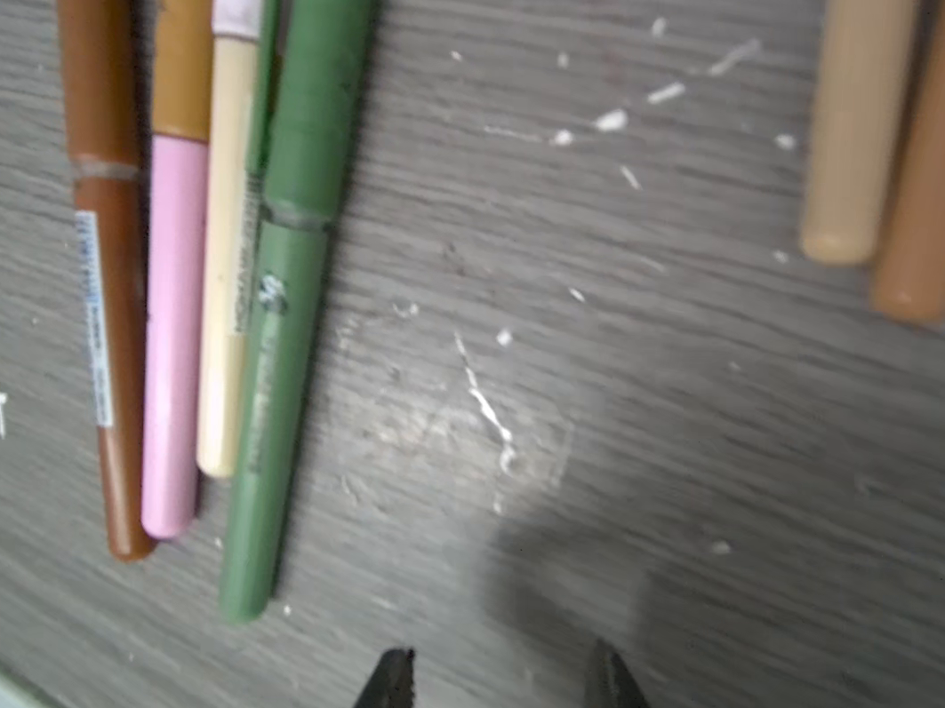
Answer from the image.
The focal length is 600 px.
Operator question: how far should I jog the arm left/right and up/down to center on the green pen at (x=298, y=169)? Lining up the fingers on the green pen at (x=298, y=169) means moving them 3.5 centimeters left and 6.5 centimeters up.
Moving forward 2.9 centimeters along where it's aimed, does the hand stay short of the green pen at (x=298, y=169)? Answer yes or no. yes
